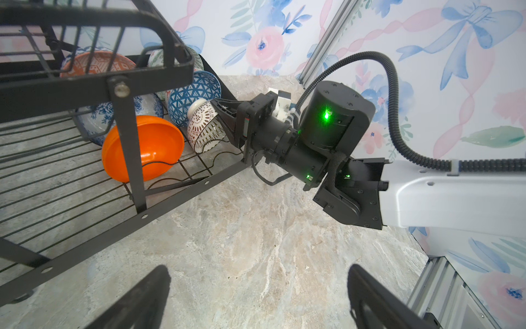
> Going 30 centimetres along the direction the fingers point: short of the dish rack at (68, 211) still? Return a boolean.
false
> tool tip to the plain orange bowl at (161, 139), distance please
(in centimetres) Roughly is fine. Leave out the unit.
28
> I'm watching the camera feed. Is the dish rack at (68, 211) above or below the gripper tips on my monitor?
above
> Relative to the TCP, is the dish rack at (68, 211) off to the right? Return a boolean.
false
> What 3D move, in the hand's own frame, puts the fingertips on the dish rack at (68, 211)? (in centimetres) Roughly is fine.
left 27 / down 8 / forward 15
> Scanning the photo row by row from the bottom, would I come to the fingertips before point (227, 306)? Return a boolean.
false
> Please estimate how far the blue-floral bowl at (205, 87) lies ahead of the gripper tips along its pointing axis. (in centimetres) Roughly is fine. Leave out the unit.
34
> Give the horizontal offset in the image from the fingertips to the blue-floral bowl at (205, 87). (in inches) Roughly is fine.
left 4
